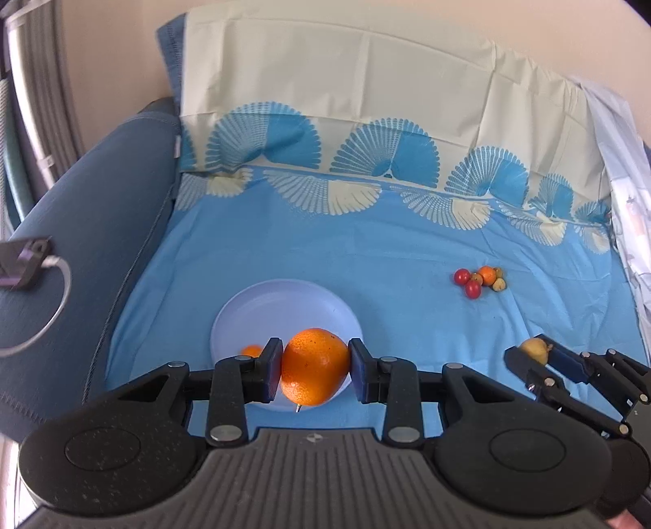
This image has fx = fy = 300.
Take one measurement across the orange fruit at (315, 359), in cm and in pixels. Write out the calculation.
Real span ≈ 3.6 cm
Edge pixels: (313, 405), (318, 328)
Span in pixels = √((318 - 313)² + (405 - 328)²) = 77 px
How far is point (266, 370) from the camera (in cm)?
10.1
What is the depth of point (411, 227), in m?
0.590
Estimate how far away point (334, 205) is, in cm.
60.8
